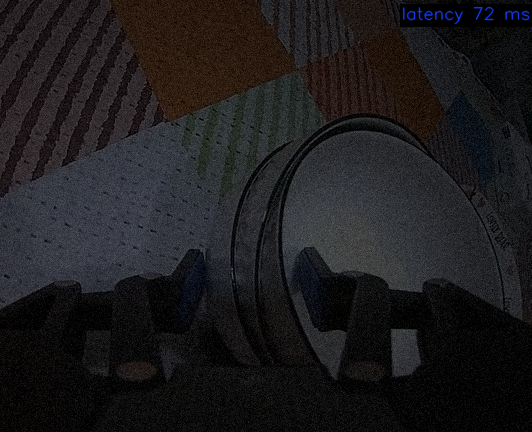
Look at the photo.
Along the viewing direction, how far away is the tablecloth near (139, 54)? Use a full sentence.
Along the camera's viewing axis, the tablecloth near (139, 54) is 19.6 cm out.
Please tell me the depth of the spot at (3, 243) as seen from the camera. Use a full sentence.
The depth of the spot at (3, 243) is 13.4 cm.
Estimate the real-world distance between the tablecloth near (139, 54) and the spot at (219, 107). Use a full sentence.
The real-world distance between the tablecloth near (139, 54) and the spot at (219, 107) is approximately 5.7 cm.
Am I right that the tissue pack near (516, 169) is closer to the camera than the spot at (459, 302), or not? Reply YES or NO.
NO
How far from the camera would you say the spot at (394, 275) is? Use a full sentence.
The camera sees the spot at (394, 275) at a depth of 16.7 cm.
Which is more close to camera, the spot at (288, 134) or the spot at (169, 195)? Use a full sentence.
Between the spot at (288, 134) and the spot at (169, 195), the one that comes first in depth is the spot at (169, 195).
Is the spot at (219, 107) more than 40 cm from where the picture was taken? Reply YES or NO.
NO
